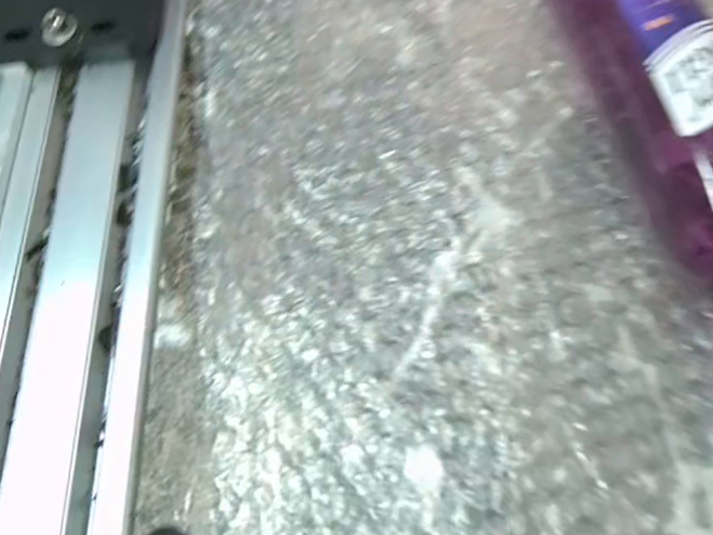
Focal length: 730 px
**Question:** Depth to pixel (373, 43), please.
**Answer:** 30.4 centimeters.

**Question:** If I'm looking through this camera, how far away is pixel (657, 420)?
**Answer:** 22.9 centimeters.

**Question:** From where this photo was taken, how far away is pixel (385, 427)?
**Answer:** 24.7 centimeters.

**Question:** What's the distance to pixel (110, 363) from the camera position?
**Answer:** 27.7 centimeters.

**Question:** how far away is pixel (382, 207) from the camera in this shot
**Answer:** 27.6 centimeters.

